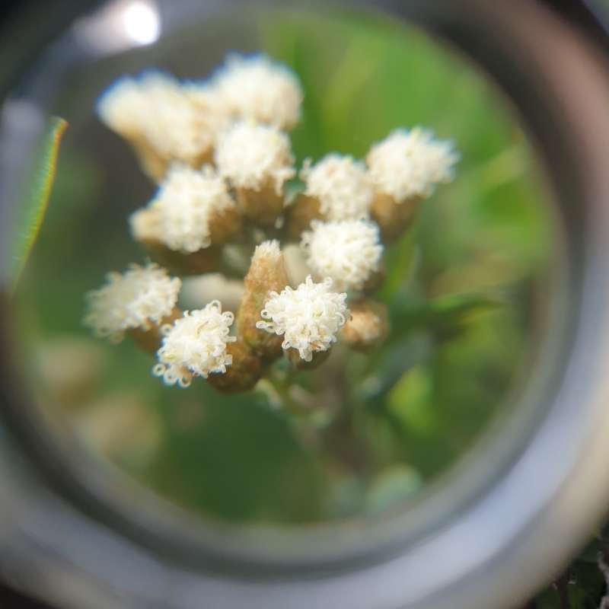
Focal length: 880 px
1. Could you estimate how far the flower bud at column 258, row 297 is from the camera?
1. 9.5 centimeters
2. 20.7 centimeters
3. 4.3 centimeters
3.
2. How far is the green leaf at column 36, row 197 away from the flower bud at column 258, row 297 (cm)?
1.9 centimeters
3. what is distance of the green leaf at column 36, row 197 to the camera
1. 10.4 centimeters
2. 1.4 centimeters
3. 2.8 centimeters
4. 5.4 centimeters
4.
